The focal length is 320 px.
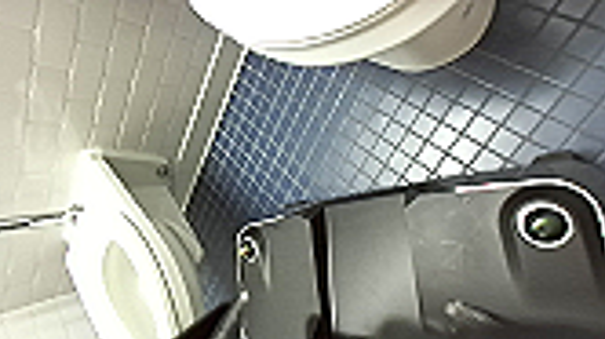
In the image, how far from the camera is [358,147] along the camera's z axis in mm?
864

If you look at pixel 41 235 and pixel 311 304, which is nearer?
pixel 311 304

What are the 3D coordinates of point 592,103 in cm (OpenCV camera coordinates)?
(51.9, -11.7, 58.1)

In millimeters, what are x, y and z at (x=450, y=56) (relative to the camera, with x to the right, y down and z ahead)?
(301, -230, 659)

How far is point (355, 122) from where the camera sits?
2.843 ft

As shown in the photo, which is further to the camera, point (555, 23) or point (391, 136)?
point (391, 136)

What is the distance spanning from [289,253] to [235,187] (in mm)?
571

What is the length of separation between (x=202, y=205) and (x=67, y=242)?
474 mm

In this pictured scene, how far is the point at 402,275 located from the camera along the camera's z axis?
53.8 centimetres

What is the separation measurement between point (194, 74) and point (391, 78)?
2.110ft

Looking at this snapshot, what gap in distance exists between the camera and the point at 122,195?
2.745 ft

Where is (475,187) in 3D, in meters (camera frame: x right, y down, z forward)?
(0.241, 0.026, 0.448)

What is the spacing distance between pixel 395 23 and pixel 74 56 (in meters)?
0.792

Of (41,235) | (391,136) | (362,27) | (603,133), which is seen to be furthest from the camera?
(41,235)

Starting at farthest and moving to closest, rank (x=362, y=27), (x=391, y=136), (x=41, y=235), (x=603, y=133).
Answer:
(x=41, y=235) → (x=391, y=136) → (x=603, y=133) → (x=362, y=27)

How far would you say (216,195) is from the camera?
124.4 centimetres

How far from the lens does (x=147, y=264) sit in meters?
0.714

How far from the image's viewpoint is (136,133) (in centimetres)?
102.2

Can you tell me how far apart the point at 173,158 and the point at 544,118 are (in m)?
1.107

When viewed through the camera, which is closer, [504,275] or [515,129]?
[504,275]

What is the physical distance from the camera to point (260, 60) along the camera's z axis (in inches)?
42.41

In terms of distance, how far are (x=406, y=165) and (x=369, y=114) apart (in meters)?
0.164

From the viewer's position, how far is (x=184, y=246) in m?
0.925
